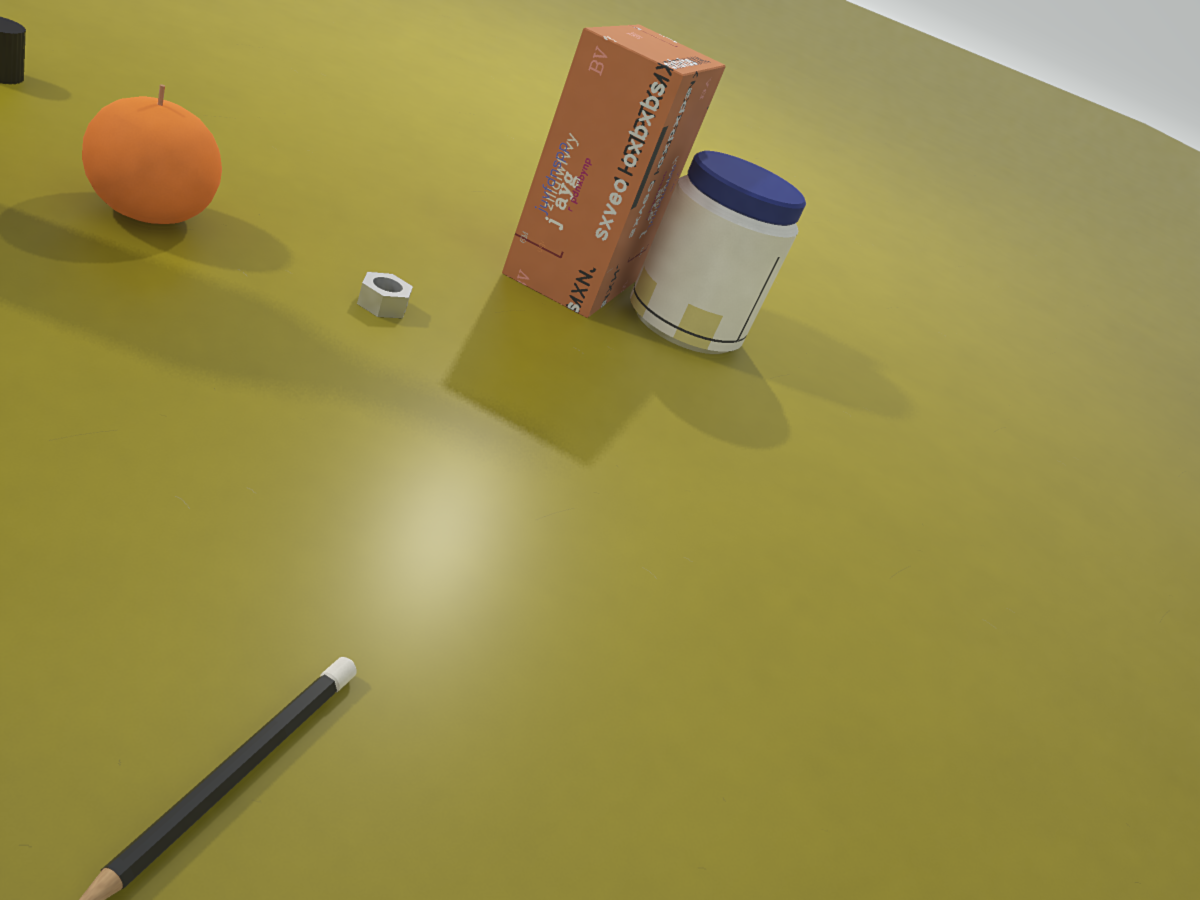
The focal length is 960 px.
Comparing how far point 131,180 and the box located at 610,164 are from the camera, the nearer is point 131,180.
Measured from the camera, the jar located at 716,253 is 59.5 cm away.
Looking at point 811,212 and the nut located at 384,295, the one further back is point 811,212.
Point 989,135 lies at roughly 224.7 cm from the camera.
